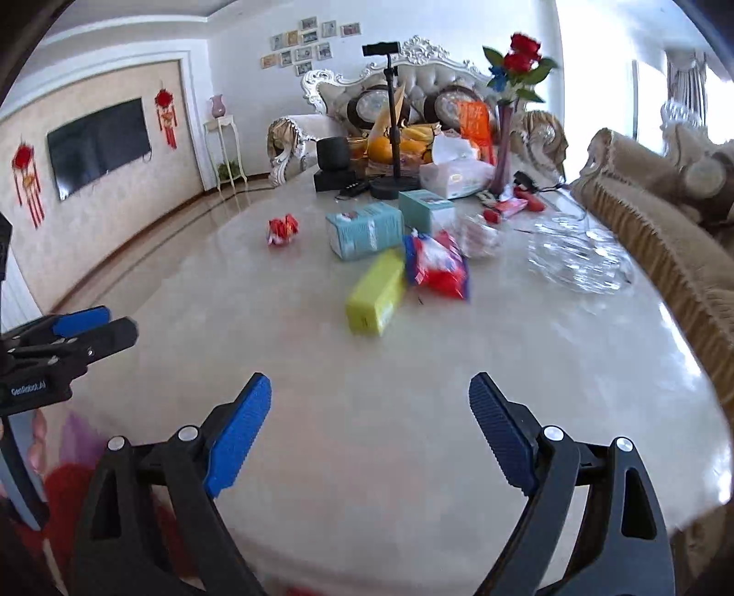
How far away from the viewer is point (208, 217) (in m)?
2.256

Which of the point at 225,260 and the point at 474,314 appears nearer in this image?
the point at 474,314

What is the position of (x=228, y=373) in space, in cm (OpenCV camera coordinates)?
(-12.1, 6.2, 20.8)

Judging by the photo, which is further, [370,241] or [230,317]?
[370,241]

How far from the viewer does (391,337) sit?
230 millimetres

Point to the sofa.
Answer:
(664,239)

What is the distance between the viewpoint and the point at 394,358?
212mm

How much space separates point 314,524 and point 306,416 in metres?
0.076

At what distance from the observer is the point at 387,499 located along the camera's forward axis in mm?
128

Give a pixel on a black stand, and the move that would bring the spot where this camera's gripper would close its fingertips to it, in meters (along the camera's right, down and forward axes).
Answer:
(394, 183), offset (0.044, -0.278, 0.416)

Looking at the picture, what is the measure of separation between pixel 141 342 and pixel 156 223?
3.096 meters

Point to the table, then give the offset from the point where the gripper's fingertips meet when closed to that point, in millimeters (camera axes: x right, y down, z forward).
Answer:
[367, 412], offset (-4, 38, 47)

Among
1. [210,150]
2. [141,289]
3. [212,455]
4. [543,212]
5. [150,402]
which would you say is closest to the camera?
[212,455]

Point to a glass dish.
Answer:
(578,256)

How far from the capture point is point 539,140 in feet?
3.417

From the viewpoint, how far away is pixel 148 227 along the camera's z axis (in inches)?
88.22

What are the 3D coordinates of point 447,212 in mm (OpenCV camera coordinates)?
(97, -114, 344)

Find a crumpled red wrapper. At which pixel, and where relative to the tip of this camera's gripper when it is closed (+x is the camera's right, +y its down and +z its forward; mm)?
(283,229), offset (-127, -137, 247)

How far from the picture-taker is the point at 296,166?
4.745 ft

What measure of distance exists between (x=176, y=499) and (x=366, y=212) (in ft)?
1.080

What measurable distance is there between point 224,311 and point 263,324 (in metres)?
0.062

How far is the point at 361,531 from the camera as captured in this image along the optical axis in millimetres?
113

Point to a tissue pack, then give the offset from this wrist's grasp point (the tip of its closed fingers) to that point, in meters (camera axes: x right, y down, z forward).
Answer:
[453, 176], offset (0.148, -0.262, 0.335)
